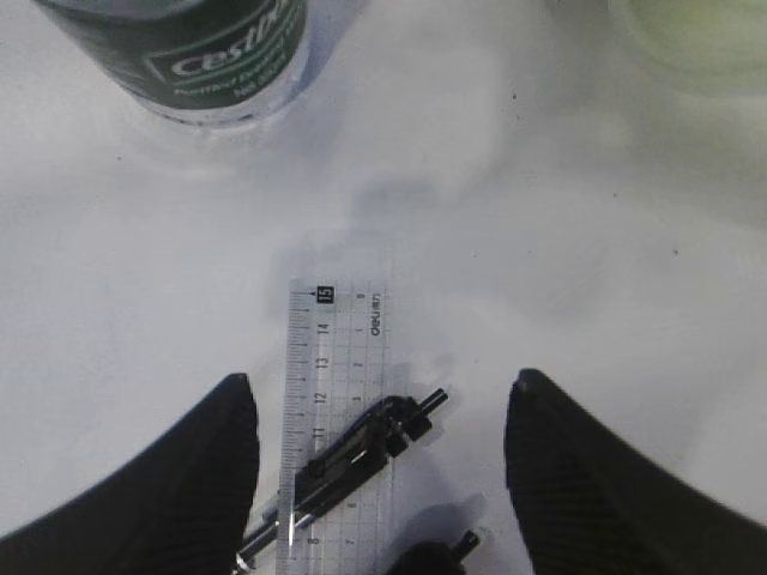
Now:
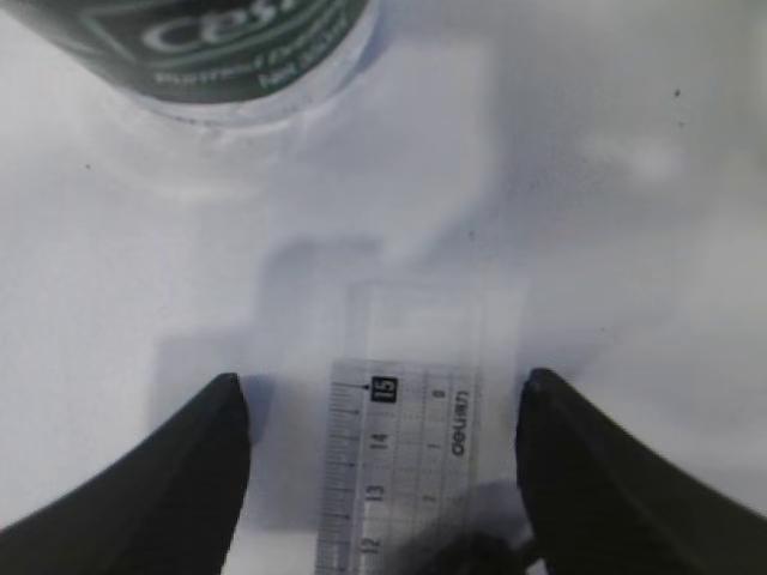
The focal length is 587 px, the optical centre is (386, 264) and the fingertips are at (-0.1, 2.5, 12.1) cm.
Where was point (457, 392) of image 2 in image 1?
[372, 294]
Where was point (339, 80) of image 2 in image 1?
[286, 94]
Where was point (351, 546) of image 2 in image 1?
[307, 399]
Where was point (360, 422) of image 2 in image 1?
[310, 316]
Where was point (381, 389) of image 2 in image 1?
[323, 294]
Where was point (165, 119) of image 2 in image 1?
[173, 122]
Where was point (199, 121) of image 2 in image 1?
[194, 122]
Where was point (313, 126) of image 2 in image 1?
[270, 128]
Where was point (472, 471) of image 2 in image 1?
[385, 345]
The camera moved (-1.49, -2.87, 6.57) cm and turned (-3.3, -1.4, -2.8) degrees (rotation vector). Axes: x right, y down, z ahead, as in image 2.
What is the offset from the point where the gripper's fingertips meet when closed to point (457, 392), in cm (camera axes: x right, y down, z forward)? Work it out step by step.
Match in image 1: (372, 294)
Lens distortion: small
Without the rotation = (372, 294) rotated by (3.3, 1.4, 2.8) degrees = (386, 260)
Disparity in y = 260 − 392 = -132 px
Pixels from centre = 260 − 264 = -4 px
Depth = (focal length × move down − pixels from centre × move ahead) / disparity = (587 × (-2.87) − (-4) × 6.57) / (-132) = (-1684.69 − (-26.28)) / (-132) = -1658.41 / (-132) = 12.6 cm
Right of the camera = (x − centre x) × depth / focal length = (457 − 386) × 12.6 / 587 = 1.5 cm
Down from the camera = (y − centre y) × depth / focal length = (392 − 264) × 12.6 / 587 = 2.7 cm
Offset = (right, down, depth) − fingertips = (1.5, 2.7, 12.6) − (-0.1, 2.5, 12.1) = (1.6, 0.2, 0.5) cm
Between the fingers? yes
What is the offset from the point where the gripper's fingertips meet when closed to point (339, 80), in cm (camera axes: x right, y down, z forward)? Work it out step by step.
Match in image 1: (286, 94)
Lens distortion: small
Without the rotation = (286, 94) rotated by (3.3, 1.4, 2.8) degrees = (308, 53)
Disparity in x = 308 − 339 = -31 px
Pixels from centre = 308 − 386 = -78 px
Depth = (focal length × move right − pixels from centre × move ahead) / disparity = (587 × (-1.49) − (-78) × 6.57) / (-31) = (-874.63 − (-512.46)) / (-31) = -362.17 / (-31) = 11.7 cm
Right of the camera = (x − centre x) × depth / focal length = (339 − 386) × 11.7 / 587 = -0.9 cm
Down from the camera = (y − centre y) × depth / focal length = (80 − 264) × 11.7 / 587 = -3.7 cm
Offset = (right, down, depth) − fingertips = (-0.9, -3.7, 11.7) − (-0.1, 2.5, 12.1) = (-0.8, -6.2, -0.4) cm
Between the fingers? no
